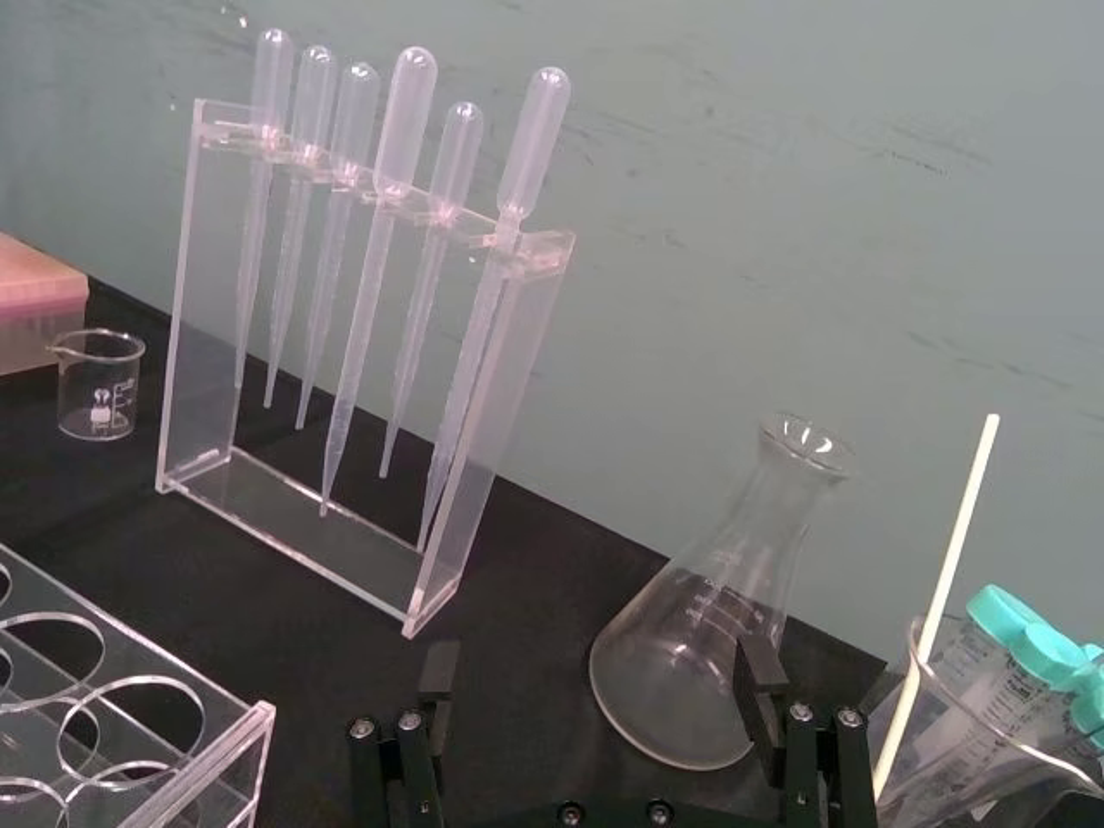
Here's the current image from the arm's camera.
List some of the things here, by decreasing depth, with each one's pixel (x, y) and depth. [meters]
clear acrylic tube rack: [466, 295]; 0.715 m
clear acrylic pipette stand: [200, 461]; 0.359 m
small glass beaker: [99, 368]; 0.346 m
glass erlenmeyer flask: [661, 671]; 0.285 m
plastic transfer pipette: [271, 81]; 0.268 m
plastic transfer pipette: [313, 109]; 0.266 m
plastic transfer pipette: [359, 87]; 0.248 m
small glass beaker: [953, 759]; 0.245 m
plastic transfer pipette: [461, 138]; 0.240 m
plastic transfer pipette: [414, 76]; 0.235 m
plastic transfer pipette: [549, 92]; 0.231 m

